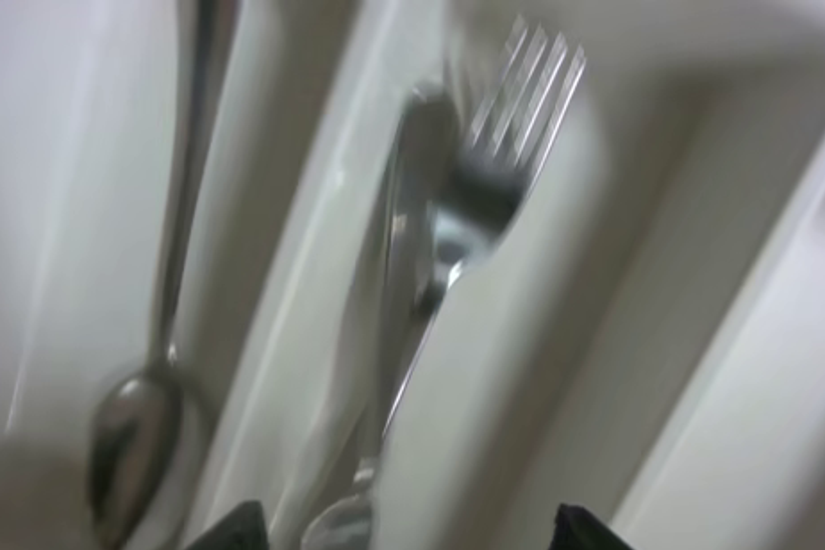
Rotating the picture 90 degrees counterclockwise, which would sit farther right, the fork near 516,118 or the silver metal spoon near 145,409? Answer: the silver metal spoon
Would 'it's to the right of the silver metal spoon near 145,409' be a correct hint for locating the fork near 516,118 in this photo? Answer: yes
If a wiper moved leftward across the whole photo, which would it pass later, the silver metal spoon near 145,409 or the fork near 516,118? Answer: the silver metal spoon
